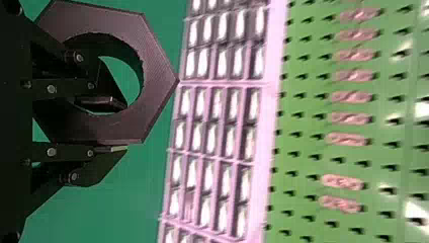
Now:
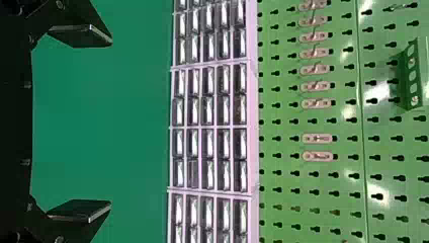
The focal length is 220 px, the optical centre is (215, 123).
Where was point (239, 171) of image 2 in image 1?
[236, 216]
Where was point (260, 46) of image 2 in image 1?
[285, 60]
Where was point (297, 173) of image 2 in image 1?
[311, 219]
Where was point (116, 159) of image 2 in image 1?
[96, 193]
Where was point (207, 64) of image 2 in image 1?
[217, 83]
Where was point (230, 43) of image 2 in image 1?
[245, 60]
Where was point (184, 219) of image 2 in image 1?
out of view
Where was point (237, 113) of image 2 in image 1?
[243, 147]
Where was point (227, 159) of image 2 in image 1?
[225, 198]
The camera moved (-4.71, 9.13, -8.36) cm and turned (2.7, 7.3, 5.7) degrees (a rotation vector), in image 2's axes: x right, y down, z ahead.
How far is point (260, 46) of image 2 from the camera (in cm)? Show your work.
In image 1: (285, 60)
Lens distortion: small
Corrected for the turn = (285, 60) rotated by (-2.7, -7.3, -5.7) degrees = (249, 68)
Disparity in y = 68 − 46 = 22 px
Pixels from centre = 68 − 123 = -55 px
Depth = (focal length × move down − pixels from centre × move ahead) ÷ disparity = (220 × 9.13 − (-55) × (-8.36)) ÷ 22 = (2008.6 − 459.8) ÷ 22 = 1548.8 ÷ 22 = 70.4 cm
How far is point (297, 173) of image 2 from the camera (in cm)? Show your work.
In image 1: (311, 219)
Lens distortion: small
Corrected for the turn = (311, 219) rotated by (-2.7, -7.3, -5.7) degrees = (290, 218)
Disparity in y = 218 − 173 = 45 px
Pixels from centre = 218 − 123 = 95 px
Depth = (focal length × move down − pixels from centre × move ahead) ÷ disparity = (220 × 9.13 − 95 × (-8.36)) ÷ 45 = (2008.6 − (-794.2)) ÷ 45 = 2802.8 ÷ 45 = 62.3 cm
